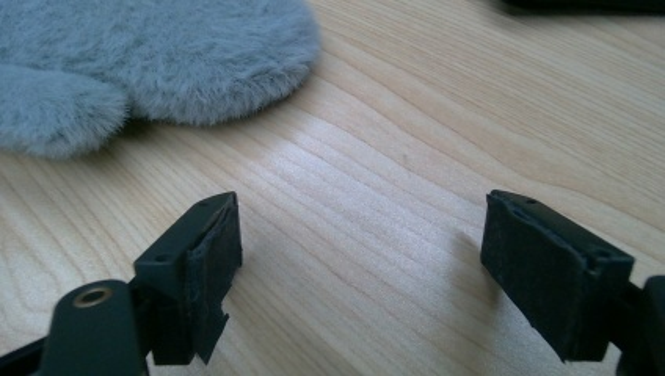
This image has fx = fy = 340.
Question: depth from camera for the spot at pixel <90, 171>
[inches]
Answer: About 5in.

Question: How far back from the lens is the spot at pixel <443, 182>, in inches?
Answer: It's roughly 5in from the lens.

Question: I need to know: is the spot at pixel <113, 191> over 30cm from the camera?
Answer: no

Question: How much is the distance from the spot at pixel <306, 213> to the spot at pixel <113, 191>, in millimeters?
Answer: Best guess: 66mm.

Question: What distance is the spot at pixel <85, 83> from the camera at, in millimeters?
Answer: 108mm.

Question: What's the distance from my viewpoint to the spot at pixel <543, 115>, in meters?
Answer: About 0.13m from the camera.

